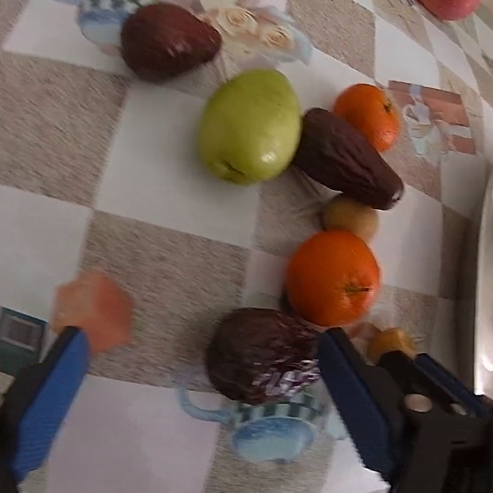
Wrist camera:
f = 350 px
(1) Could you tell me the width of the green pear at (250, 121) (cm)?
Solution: Around 3.7 centimetres, I'd say.
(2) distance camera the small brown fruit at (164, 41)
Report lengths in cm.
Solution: The camera is 11.9 centimetres from the small brown fruit at (164, 41).
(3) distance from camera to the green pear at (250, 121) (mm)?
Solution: The camera is 115 millimetres from the green pear at (250, 121).
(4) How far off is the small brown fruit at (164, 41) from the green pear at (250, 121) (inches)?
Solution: About 1.8 inches, straight-line.
